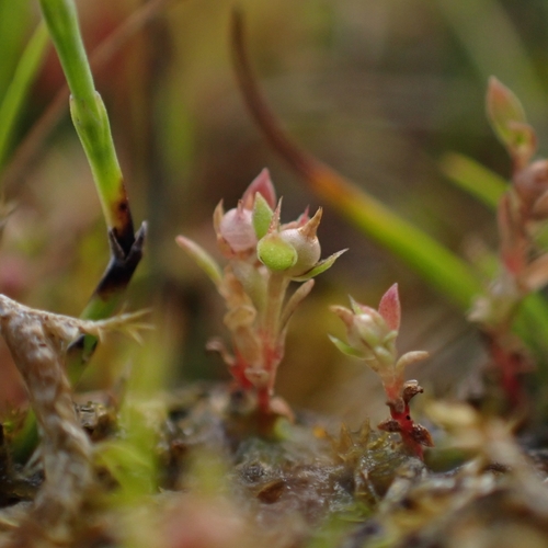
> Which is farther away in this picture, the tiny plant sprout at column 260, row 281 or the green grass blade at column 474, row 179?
It's the green grass blade.
